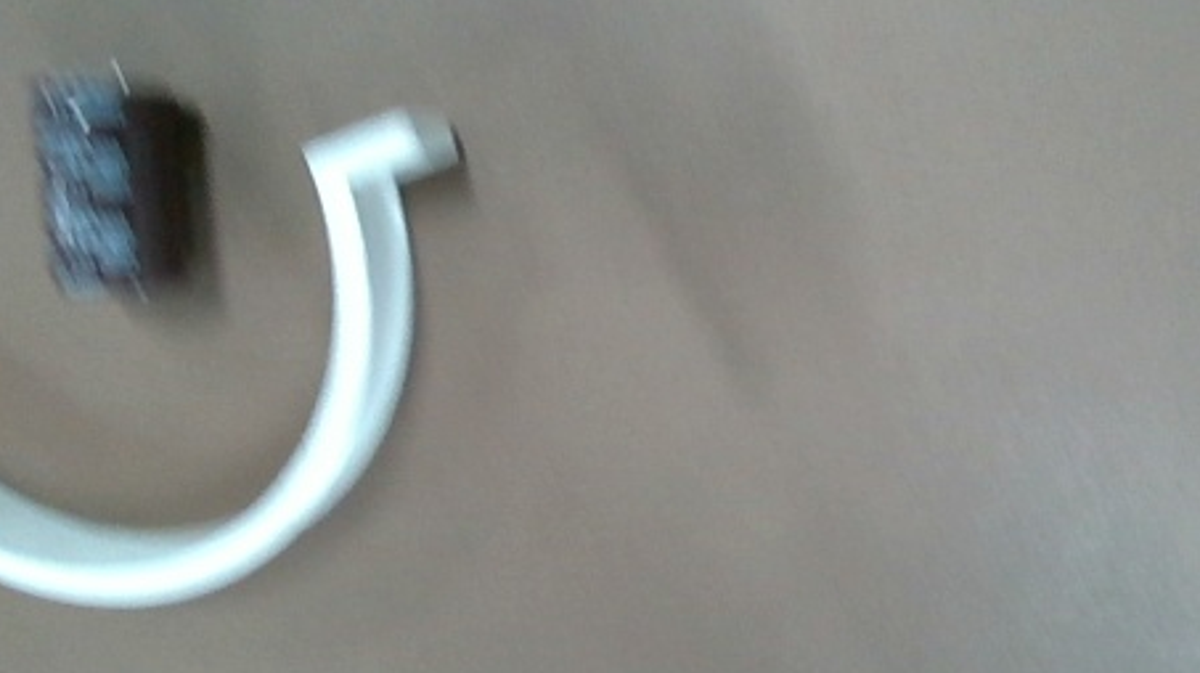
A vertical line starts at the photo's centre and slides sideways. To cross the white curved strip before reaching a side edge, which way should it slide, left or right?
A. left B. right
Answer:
A. left
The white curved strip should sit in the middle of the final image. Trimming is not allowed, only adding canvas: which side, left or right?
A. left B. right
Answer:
A. left
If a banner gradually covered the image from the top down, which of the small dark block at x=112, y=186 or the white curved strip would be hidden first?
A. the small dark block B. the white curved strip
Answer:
A. the small dark block
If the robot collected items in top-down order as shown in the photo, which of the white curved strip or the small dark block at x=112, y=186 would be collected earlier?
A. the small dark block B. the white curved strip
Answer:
A. the small dark block
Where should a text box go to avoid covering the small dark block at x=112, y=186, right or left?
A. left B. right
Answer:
B. right
